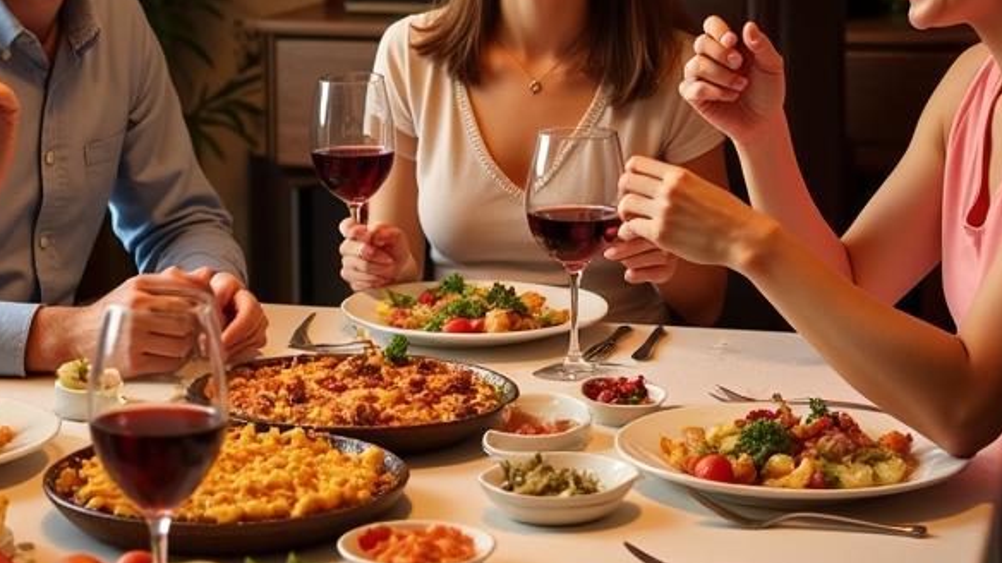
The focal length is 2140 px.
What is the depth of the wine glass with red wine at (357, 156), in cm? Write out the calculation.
Edge pixels: (347, 76), (356, 218)
Physical size ~ 14.2 cm
Size in the image = sqrt((356 - 347)**2 + (218 - 76)**2) = 142 px
Depth = focal length * physical size / size in the image = 2140 * 14.2 / 142 = 214.0 cm
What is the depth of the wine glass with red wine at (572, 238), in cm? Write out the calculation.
Edge pixels: (581, 125), (556, 380)
Physical size ~ 22.9 cm
Size in the image = sqrt((581 - 556)**2 + (380 - 125)**2) = 256 px
Depth = focal length * physical size / size in the image = 2140 * 22.9 / 256 = 191.4 cm
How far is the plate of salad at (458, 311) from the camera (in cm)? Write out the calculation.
Edge pixels: (342, 310), (607, 310)
Physical size ~ 27.9 cm
Size in the image = 607 - 342 = 265 px
Depth = focal length * physical size / size in the image = 2140 * 27.9 / 265 = 225.3 cm
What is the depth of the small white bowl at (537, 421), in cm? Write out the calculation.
Edge pixels: (484, 435), (591, 427)
Physical size ~ 9.1 cm
Size in the image = sqrt((591 - 484)**2 + (435 - 427)**2) = 107 px
Depth = focal length * physical size / size in the image = 2140 * 9.1 / 107 = 182.0 cm
